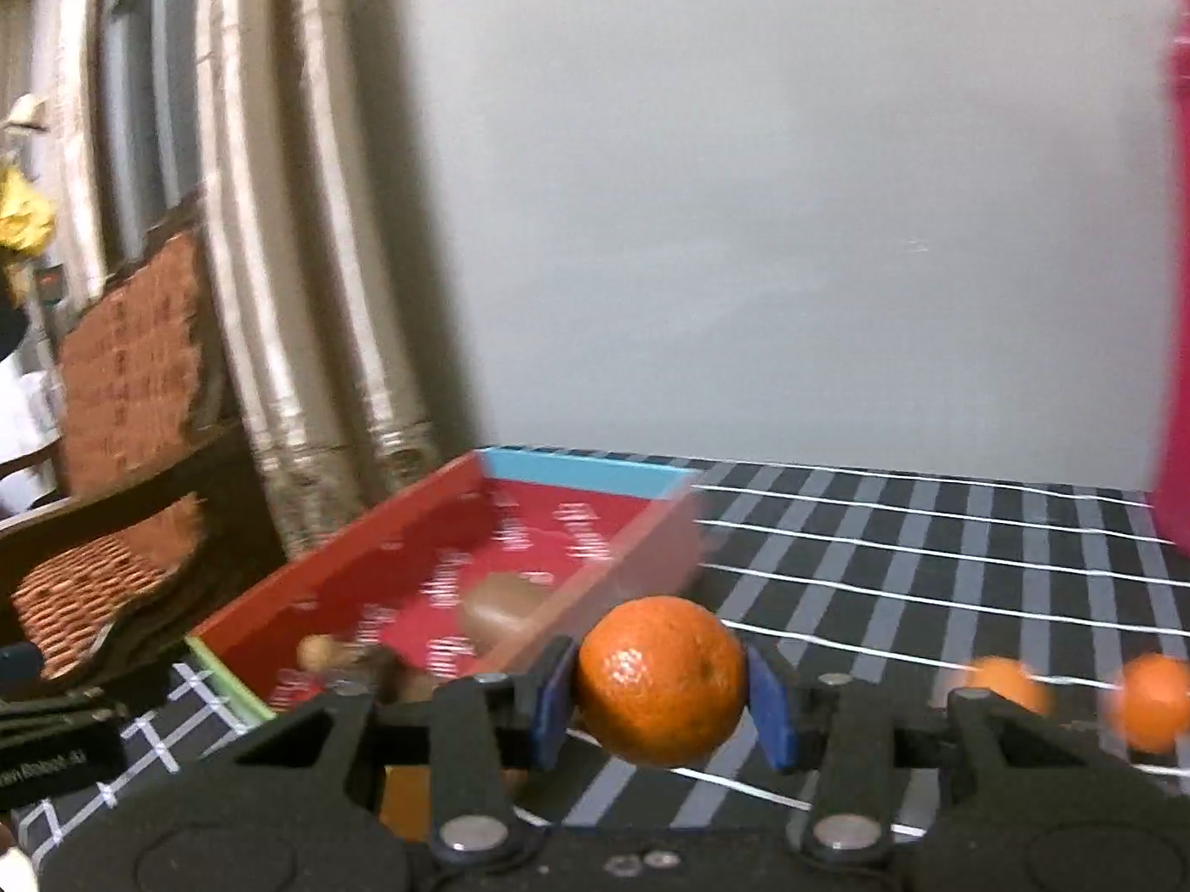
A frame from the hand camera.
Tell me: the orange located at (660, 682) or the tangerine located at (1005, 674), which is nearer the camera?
the orange
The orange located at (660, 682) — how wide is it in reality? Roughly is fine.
3 centimeters
